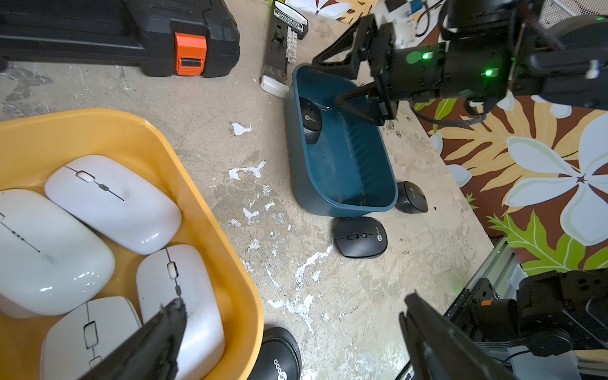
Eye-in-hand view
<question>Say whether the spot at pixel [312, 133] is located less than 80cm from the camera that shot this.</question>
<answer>Yes</answer>
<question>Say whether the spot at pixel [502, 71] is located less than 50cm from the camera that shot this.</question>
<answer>Yes</answer>
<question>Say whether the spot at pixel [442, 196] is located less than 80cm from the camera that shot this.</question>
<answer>Yes</answer>
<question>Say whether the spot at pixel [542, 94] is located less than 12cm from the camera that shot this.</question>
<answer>No</answer>
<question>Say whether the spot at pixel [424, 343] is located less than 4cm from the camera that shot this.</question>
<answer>No</answer>
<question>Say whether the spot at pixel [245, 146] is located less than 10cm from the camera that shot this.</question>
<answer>No</answer>
